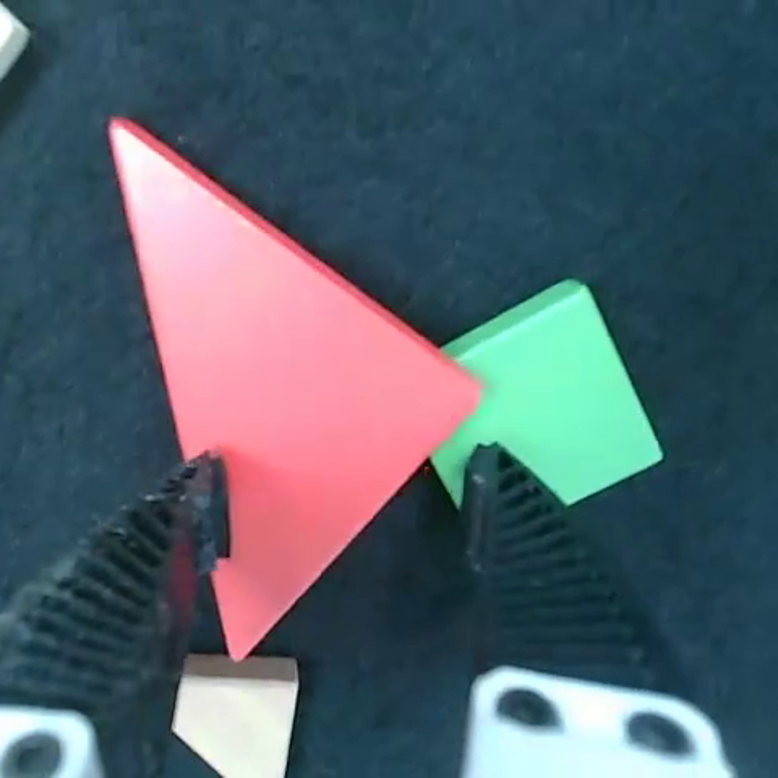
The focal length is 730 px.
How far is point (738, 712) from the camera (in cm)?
15.7
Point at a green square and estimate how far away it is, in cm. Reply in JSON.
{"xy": [555, 397], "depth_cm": 12.4}
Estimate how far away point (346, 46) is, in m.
0.110
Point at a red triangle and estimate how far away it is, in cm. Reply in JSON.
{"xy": [279, 389], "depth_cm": 11.9}
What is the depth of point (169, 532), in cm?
10.5
